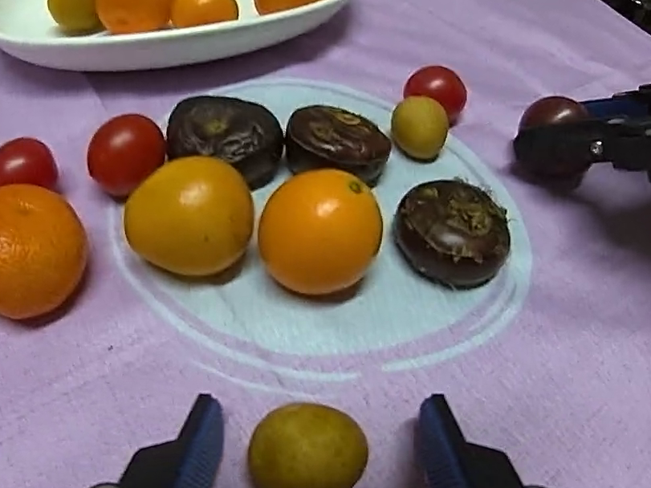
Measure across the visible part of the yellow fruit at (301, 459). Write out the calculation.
Actual size ~ 2.8 cm
Endpoints: (246, 459), (368, 459)
Size in the image = 368 - 246 = 122 px
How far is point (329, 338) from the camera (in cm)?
14.7
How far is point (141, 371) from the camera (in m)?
0.134
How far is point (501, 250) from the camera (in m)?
0.156
